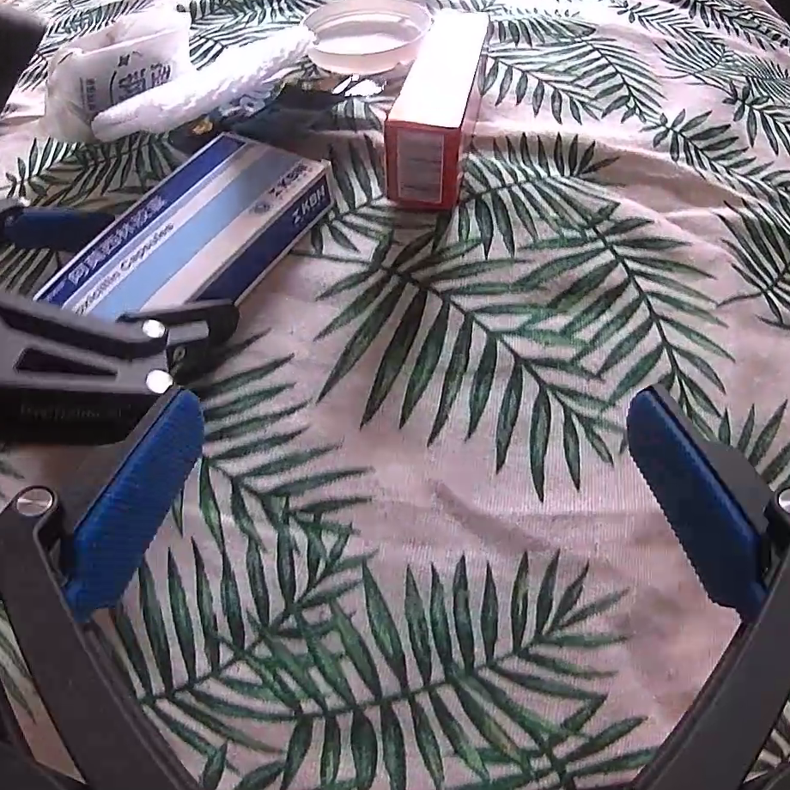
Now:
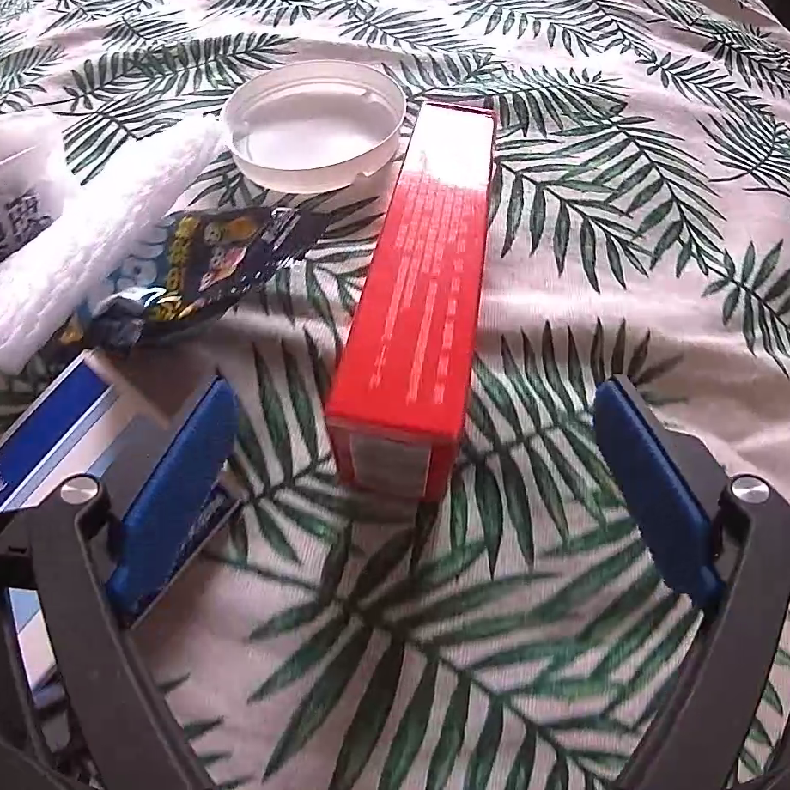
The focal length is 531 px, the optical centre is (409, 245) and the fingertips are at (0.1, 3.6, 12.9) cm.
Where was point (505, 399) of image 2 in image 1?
[494, 168]
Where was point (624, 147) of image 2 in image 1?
[590, 53]
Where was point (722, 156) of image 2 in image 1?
[670, 65]
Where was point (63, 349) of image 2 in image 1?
[196, 136]
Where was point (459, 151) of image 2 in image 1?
[463, 31]
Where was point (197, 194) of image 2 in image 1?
[286, 73]
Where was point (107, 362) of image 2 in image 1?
[240, 135]
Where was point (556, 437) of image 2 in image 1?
[528, 187]
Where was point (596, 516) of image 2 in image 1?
[557, 231]
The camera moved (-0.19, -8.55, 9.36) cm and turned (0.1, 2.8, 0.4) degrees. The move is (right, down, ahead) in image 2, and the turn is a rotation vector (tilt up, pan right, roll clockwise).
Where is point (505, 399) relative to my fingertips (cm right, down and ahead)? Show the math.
Match in image 1: (494, 168)
Lens distortion: small
Corrected for the turn = (494, 168) rotated by (-0.1, -2.8, -0.4) degrees = (467, 169)
Disparity in y = 169 − 399 = -230 px
Pixels from centre = 169 − 245 = -76 px
Depth = (focal length × move down − pixels from centre × move ahead) / disparity = (531 × (-8.55) − (-76) × 9.36) / (-230) = (-4540.05 − (-711.36)) / (-230) = -3828.69 / (-230) = 16.6 cm
Right of the camera ≈ 3.1 cm
Down from the camera ≈ 5.1 cm
From the fingertips = (right, down, depth) − fingertips = (3.1, 5.1, 16.6) − (0.1, 3.6, 12.9) = (3.0, 1.5, 3.7) cm
If I closed now, would that point be between the fingertips? no
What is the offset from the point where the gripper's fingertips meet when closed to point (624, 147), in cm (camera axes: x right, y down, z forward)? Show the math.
Match in image 1: (590, 53)
Lens distortion: too large to triangulate
Estimated depth ≈ 25.8 cm
Right of the camera ≈ 11.2 cm
Down from the camera ≈ -5.1 cm
From the fingertips = (right, down, depth) − fingertips = (11.2, -5.1, 25.8) − (0.1, 3.6, 12.9) = (11.1, -8.7, 12.9) cm
If I closed now, would that point be between the fingertips? no
